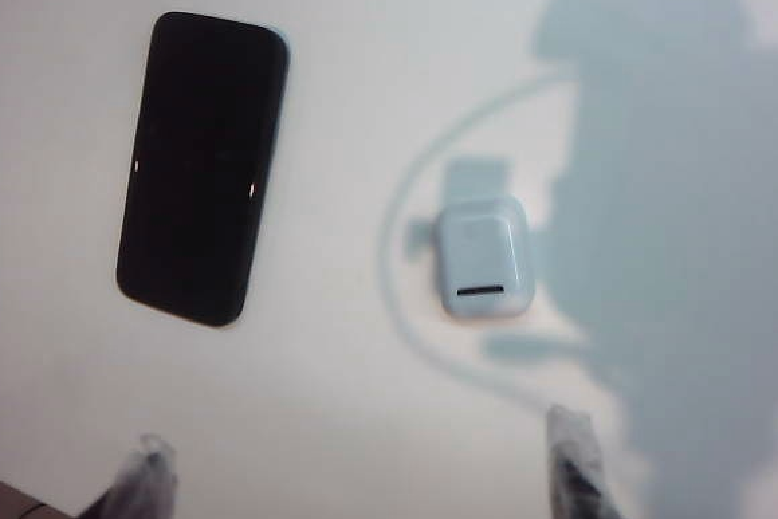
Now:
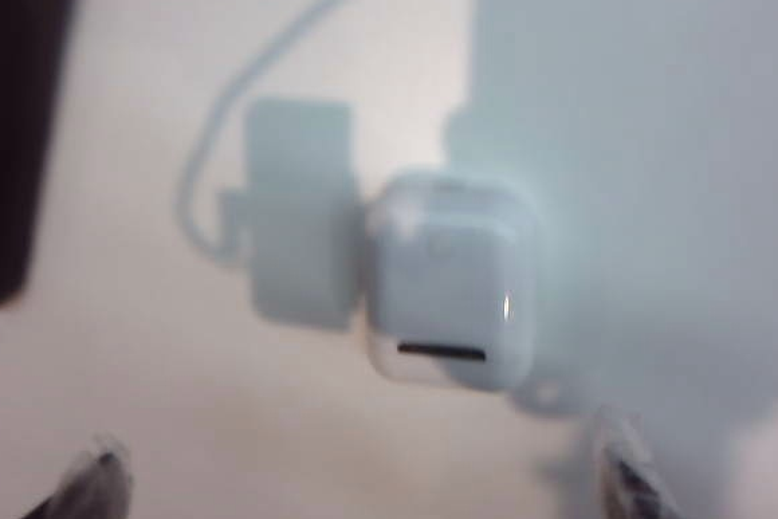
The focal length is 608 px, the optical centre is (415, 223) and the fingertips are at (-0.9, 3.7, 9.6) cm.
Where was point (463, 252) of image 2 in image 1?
[483, 232]
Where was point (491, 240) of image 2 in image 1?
[496, 224]
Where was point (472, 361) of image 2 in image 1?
[497, 293]
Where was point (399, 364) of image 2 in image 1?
[458, 302]
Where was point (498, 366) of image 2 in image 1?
[511, 294]
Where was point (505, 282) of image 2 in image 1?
[507, 246]
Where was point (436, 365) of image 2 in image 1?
[478, 300]
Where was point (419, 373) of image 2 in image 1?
[469, 307]
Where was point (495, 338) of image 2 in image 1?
[508, 277]
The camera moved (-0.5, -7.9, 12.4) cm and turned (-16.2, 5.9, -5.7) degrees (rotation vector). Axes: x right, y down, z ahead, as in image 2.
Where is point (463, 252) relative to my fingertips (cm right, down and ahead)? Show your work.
In image 1: (483, 232)
Lens distortion: small
Without the rotation = (483, 232) rotated by (16.2, -5.9, 5.7) degrees = (429, 61)
Shift in y = 61 - 252 = -191 px
Pixels from centre = 61 - 223 = -162 px
Depth = (focal length · move down - pixels from centre · move ahead) / shift = (608 · (-7.9) - (-162) · 12.4) / (-191) = (-4803.2 - (-2008.8)) / (-191) = -2794.4 / (-191) = 14.6 cm
Right of the camera = (x - centre x) · depth / focal length = (463 - 415) · 14.6 / 608 = 1.2 cm
Down from the camera = (y - centre y) · depth / focal length = (252 - 223) · 14.6 / 608 = 0.7 cm
Offset = (right, down, depth) - fingertips = (1.2, 0.7, 14.6) - (-0.9, 3.7, 9.6) = (2.1, -3.0, 5.0) cm
Would the fingertips close on that exact spot? no
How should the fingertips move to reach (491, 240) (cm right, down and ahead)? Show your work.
In image 1: (496, 224)
Lens distortion: small
Without the rotation = (496, 224) rotated by (16.2, -5.9, 5.7) degrees = (443, 54)
Shift in y = 54 - 240 = -186 px
Pixels from centre = 54 - 223 = -169 px
Depth = (focal length · move down - pixels from centre · move ahead) / shift = (608 · (-7.9) - (-169) · 12.4) / (-186) = (-4803.2 - (-2095.6)) / (-186) = -2707.6 / (-186) = 14.6 cm
Right of the camera = (x - centre x) · depth / focal length = (491 - 415) · 14.6 / 608 = 1.8 cm
Down from the camera = (y - centre y) · depth / focal length = (240 - 223) · 14.6 / 608 = 0.4 cm
Offset = (right, down, depth) - fingertips = (1.8, 0.4, 14.6) - (-0.9, 3.7, 9.6) = (2.7, -3.3, 5.0) cm
Would the fingertips close on that exact spot? no
